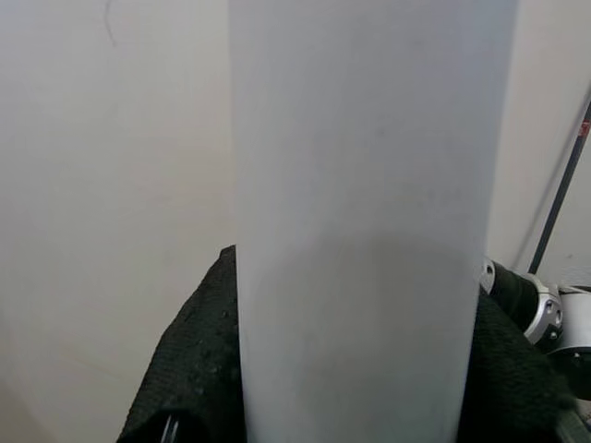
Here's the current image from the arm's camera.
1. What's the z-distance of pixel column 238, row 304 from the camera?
0.061 m.
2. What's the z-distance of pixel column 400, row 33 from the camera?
0.051 m.
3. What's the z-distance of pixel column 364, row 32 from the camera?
0.051 m.
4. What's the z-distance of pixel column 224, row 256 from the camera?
0.078 m.
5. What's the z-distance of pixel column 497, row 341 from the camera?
0.062 m.
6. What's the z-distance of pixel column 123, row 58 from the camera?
0.484 m.
